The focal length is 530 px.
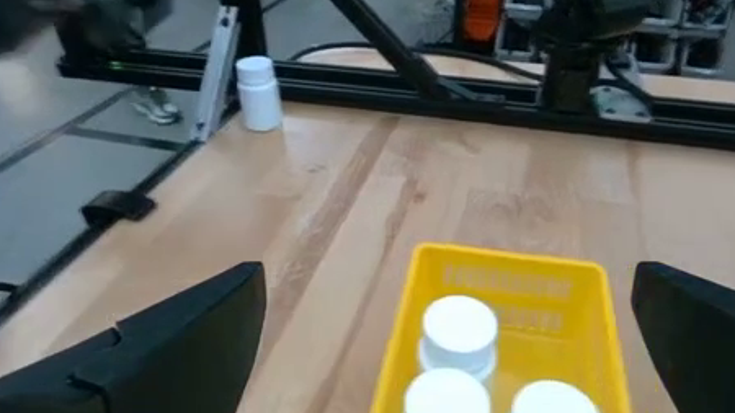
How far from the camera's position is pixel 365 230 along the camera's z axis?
42.8cm

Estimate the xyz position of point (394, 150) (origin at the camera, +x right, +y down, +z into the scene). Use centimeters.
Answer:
(2.7, -5.5, 52.6)

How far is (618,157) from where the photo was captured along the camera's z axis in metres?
0.50

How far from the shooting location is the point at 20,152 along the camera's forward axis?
2.17m

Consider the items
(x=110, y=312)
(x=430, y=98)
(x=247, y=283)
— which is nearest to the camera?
(x=247, y=283)

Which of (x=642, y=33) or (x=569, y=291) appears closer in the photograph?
(x=569, y=291)

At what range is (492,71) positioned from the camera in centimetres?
67.0

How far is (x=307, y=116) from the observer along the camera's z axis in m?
0.59

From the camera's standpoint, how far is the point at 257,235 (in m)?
0.43

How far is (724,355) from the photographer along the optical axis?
7.8 centimetres

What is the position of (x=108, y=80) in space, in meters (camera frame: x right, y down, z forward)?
(-0.335, -0.164, 0.698)

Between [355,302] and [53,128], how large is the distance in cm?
242.4

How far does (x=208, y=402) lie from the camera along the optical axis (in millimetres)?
85

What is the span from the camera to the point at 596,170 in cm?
48.5

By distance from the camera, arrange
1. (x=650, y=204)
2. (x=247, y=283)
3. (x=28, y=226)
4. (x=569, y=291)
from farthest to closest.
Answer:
(x=28, y=226) > (x=650, y=204) > (x=569, y=291) > (x=247, y=283)

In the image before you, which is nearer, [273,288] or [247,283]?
[247,283]

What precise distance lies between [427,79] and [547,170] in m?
0.17

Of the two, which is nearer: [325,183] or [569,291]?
[569,291]

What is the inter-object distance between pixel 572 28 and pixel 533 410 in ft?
1.25

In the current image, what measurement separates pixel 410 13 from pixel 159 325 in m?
3.33

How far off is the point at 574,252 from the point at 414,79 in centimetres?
26.3

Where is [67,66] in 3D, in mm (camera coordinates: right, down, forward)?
(-385, -181, 693)

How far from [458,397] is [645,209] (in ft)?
0.98
